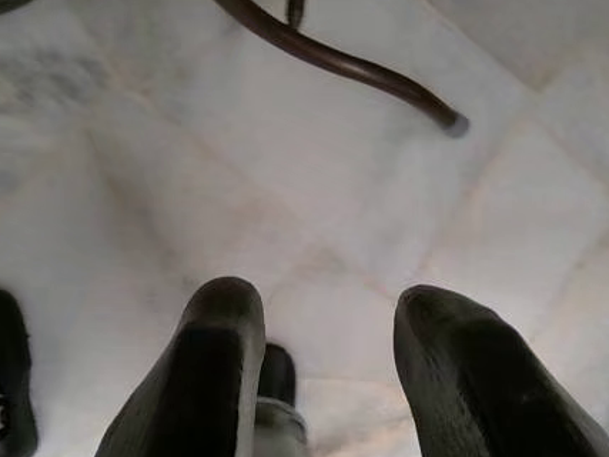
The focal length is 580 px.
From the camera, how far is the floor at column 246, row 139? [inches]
Its depth is about 26.5 inches.
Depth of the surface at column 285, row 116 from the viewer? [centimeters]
It's roughly 67.7 centimeters from the lens.
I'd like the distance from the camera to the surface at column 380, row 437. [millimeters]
Maybe 644 millimeters.
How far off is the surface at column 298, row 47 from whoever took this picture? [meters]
I'd say 0.538 meters.
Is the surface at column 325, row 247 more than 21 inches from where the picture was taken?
Yes.
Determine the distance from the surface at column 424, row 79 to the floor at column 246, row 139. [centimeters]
Roughly 22.1 centimeters.
